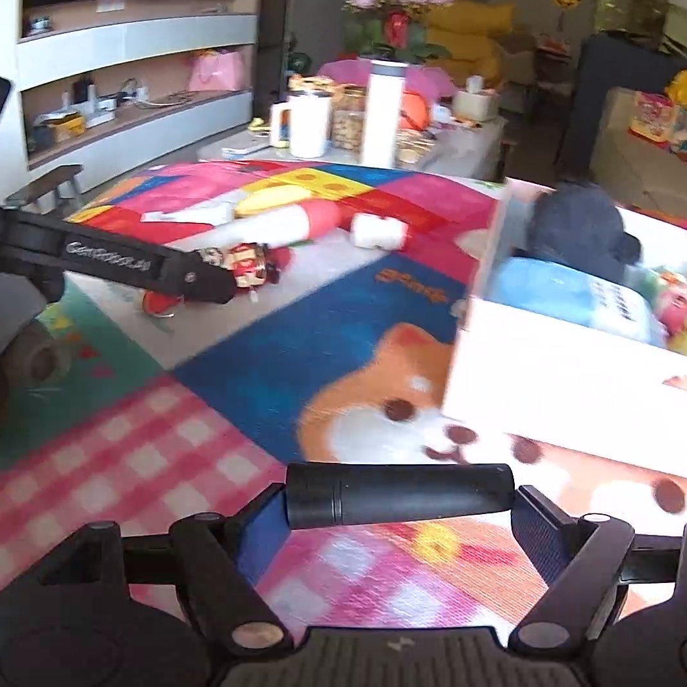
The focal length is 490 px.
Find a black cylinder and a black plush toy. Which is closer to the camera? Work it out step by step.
Black cylinder: at (322, 492), depth ≈ 12.0 cm
Black plush toy: at (575, 228), depth ≈ 27.4 cm
Comparison: 12.0 < 27.4
Closer: black cylinder
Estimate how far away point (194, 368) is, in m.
0.239
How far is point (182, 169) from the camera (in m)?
0.501
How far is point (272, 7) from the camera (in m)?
2.368
